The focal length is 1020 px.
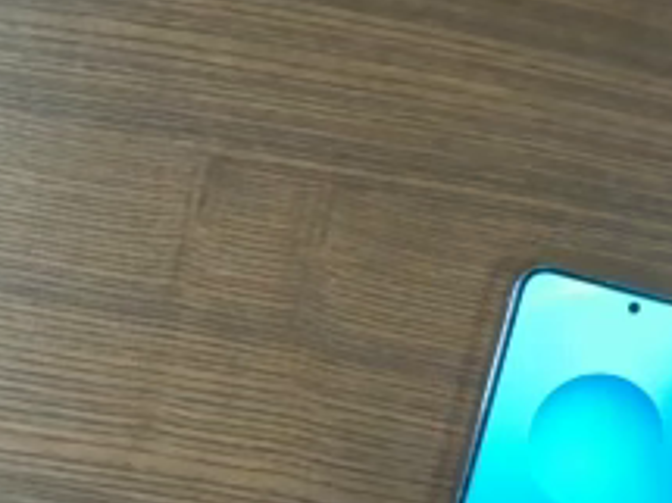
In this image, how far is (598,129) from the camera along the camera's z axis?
12.37 inches

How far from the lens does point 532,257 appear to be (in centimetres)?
31.0

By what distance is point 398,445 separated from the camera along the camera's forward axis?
0.303m

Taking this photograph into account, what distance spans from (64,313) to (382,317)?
9.4cm

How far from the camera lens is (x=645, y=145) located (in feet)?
1.038

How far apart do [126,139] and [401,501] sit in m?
0.135

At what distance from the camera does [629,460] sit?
305 millimetres

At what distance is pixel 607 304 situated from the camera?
305 mm

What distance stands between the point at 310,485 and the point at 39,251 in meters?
0.106

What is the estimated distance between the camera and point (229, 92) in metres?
0.297

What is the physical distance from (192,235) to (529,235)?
0.329 ft

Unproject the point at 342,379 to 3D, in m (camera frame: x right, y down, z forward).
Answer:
(0.001, 0.038, 0.301)

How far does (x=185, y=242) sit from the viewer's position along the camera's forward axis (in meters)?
0.295

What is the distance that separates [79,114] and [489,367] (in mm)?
142

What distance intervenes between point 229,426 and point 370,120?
9.9 cm

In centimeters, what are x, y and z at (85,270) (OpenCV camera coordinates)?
(-7.3, 0.6, 29.0)

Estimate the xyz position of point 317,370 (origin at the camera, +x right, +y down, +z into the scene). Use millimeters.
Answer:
(-6, 35, 300)

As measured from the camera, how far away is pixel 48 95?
0.949 feet
